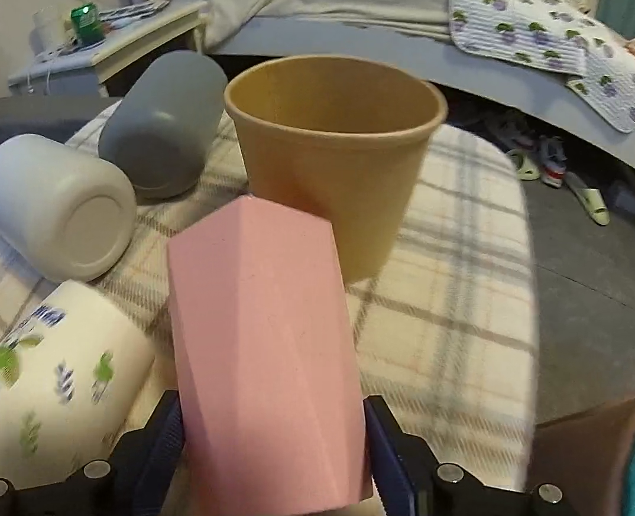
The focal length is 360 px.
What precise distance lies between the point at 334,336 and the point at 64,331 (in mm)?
91

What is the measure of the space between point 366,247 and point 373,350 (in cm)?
4.6

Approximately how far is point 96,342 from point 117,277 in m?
0.085

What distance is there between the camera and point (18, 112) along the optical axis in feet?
1.607

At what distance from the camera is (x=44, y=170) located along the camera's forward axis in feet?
0.458

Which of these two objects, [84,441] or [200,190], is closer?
[84,441]

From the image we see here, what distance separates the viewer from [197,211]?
0.701 ft

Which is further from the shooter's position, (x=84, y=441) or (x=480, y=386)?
(x=480, y=386)

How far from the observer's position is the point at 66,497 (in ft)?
0.168

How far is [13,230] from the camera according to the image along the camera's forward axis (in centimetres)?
13.9

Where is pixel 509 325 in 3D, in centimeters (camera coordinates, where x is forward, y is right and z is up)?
(16.9, 10.1, -3.2)

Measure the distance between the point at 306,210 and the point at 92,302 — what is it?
8.8 cm

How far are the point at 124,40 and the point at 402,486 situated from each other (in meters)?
0.935

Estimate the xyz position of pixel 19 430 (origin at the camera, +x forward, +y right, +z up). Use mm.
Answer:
(72, -87, -49)

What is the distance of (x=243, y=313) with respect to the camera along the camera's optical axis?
0.340 ft

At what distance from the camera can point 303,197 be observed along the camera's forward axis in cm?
13.8

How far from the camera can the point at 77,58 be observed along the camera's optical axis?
0.598 meters

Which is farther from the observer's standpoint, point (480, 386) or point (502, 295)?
point (502, 295)

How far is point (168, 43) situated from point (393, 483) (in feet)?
3.756

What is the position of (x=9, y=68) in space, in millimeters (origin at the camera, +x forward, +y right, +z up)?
(644, -825, 584)

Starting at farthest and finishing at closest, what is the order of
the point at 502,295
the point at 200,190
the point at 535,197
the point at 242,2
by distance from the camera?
the point at 535,197
the point at 242,2
the point at 200,190
the point at 502,295

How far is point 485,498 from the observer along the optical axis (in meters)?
0.062

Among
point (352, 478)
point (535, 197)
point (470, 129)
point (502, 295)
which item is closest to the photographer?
point (352, 478)
